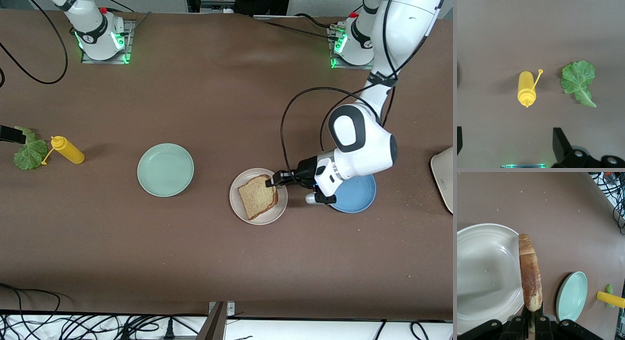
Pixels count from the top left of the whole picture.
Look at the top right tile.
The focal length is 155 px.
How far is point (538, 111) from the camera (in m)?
0.573
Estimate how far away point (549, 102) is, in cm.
55.9
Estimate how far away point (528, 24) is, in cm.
46.3
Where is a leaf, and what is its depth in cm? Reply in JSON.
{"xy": [578, 81], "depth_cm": 50.1}
